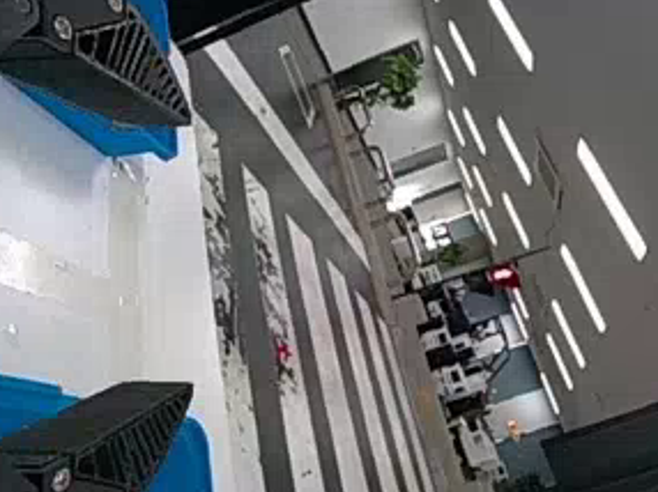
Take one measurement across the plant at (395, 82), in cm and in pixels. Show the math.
Actual size ≈ 86.1 cm
Edges: (390, 104), (403, 55)
Apparent size = √((403 − 390)² + (104 − 55)²) = 51 px
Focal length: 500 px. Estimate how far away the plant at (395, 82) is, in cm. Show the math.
Depth = focal length × actual size / apparent size = 500 × 86.1 / 51 = 844.1 cm
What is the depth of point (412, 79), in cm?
856.1
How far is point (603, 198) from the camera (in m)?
4.633
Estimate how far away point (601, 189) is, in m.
4.582
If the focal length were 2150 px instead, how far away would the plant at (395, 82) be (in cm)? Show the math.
Depth = focal length × actual size / apparent size = 2150 × 86.1 / 51 = 3629.7 cm
